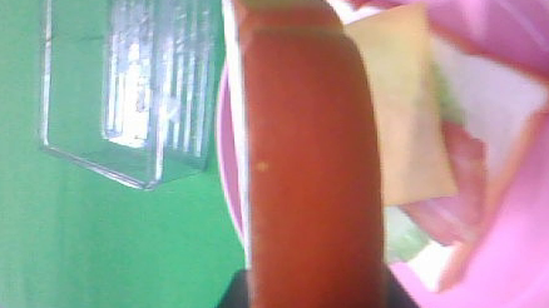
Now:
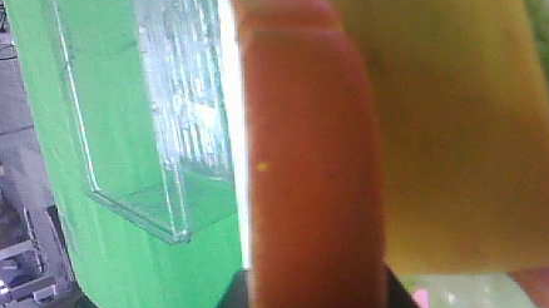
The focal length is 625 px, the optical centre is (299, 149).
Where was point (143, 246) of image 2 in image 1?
[47, 210]
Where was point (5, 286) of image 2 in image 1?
out of view
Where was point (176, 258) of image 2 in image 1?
[87, 221]
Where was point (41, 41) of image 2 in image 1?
out of view
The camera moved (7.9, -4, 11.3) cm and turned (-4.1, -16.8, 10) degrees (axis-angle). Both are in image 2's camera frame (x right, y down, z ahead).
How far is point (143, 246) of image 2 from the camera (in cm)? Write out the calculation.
In image 1: (47, 210)
Lens distortion: small
With the camera's turn undone = (47, 210) rotated by (4.1, 16.8, -10) degrees = (252, 187)
Parallax in x = 252 - 143 = 109 px
Pixels from centre = 252 - 299 = -47 px
Depth = (focal length * move right - pixels from centre * move ahead) / parallax = (625 * 7.9 - (-47) * 11.3) / 109 = (4937.5 - (-531.1)) / 109 = 5468.6 / 109 = 50.2 cm
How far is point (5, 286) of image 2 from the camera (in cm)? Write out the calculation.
In image 1: out of view, so can't triangulate
Estimated depth ~ 412.6 cm
